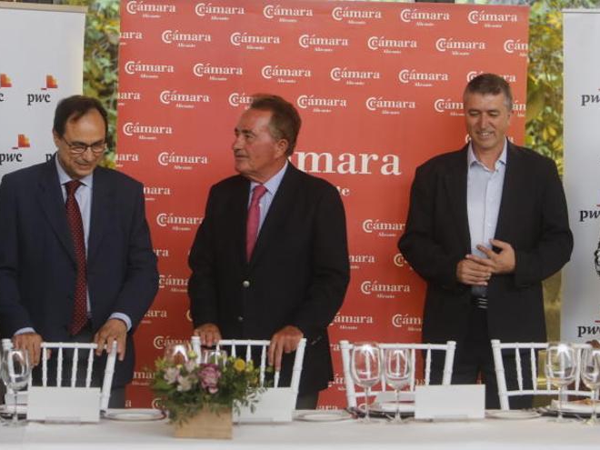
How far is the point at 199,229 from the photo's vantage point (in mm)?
5099

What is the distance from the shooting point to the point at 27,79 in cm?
572

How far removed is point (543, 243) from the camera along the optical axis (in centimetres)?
515

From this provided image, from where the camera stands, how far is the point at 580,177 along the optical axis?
5763 mm

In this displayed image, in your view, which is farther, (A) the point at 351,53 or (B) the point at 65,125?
(A) the point at 351,53

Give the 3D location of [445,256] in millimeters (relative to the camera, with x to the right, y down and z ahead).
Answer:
(608, 133, 5051)

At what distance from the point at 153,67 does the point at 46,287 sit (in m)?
1.48

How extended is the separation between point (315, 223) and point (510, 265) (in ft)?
2.72

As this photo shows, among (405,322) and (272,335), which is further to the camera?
(405,322)

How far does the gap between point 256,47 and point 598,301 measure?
202cm

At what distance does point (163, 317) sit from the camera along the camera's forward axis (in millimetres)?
5695

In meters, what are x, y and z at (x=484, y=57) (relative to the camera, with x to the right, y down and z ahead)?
(0.88, -0.80, 5.78)

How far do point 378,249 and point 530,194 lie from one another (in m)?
0.86

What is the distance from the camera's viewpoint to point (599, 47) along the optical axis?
580 centimetres

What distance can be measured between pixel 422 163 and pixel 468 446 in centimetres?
293

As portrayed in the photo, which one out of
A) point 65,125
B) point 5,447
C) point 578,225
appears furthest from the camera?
point 578,225

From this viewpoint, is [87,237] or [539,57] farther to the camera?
[539,57]

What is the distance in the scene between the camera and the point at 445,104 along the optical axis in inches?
228

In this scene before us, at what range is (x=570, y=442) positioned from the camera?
3.03 meters

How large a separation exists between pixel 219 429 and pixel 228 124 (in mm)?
2915

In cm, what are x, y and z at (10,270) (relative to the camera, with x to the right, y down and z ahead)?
(-112, 18, 467)

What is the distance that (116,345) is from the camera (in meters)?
4.18

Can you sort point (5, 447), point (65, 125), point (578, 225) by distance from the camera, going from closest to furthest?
point (5, 447) → point (65, 125) → point (578, 225)
